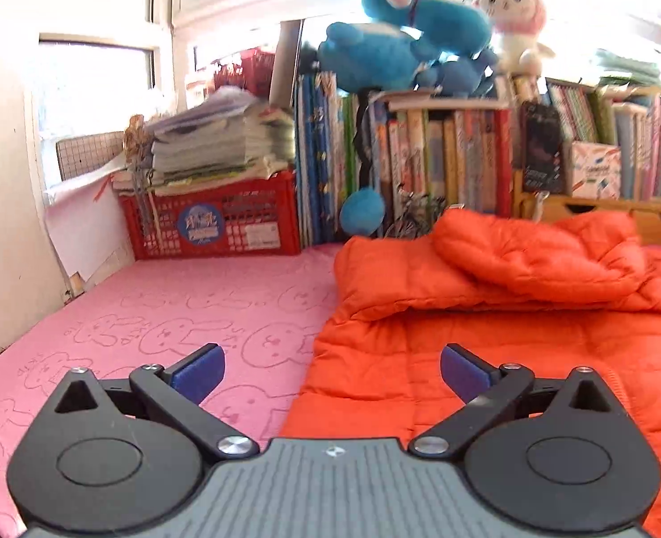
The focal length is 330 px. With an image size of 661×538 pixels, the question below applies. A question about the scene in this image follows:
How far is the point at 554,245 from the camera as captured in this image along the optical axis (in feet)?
0.89

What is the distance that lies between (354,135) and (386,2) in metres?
0.25

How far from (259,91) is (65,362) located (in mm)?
503

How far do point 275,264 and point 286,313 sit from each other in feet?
0.55

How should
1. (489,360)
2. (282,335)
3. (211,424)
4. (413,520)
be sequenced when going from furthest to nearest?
(282,335), (489,360), (211,424), (413,520)

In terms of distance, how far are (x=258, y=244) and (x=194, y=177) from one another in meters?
0.16

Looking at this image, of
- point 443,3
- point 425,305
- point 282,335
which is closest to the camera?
point 425,305

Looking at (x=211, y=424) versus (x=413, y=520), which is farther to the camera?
(x=211, y=424)

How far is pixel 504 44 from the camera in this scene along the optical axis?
0.46 meters

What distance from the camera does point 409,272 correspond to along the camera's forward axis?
30.1 centimetres

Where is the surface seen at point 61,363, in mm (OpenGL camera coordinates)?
(-317, -111, -284)

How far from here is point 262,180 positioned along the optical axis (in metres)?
0.52

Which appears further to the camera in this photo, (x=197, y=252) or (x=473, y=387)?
(x=197, y=252)

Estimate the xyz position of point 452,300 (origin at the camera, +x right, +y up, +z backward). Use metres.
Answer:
(0.102, -0.026, -0.266)

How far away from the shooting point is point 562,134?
46.9cm

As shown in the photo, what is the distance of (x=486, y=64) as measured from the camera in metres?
0.43

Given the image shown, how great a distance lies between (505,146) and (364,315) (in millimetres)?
385

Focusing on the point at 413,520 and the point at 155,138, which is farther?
the point at 155,138

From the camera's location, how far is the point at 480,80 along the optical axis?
46.4 cm

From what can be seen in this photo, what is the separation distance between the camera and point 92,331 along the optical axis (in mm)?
352

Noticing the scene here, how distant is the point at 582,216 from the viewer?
0.32m

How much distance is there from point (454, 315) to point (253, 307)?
0.765 ft

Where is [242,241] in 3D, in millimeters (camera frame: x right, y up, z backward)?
(-155, 48, -572)
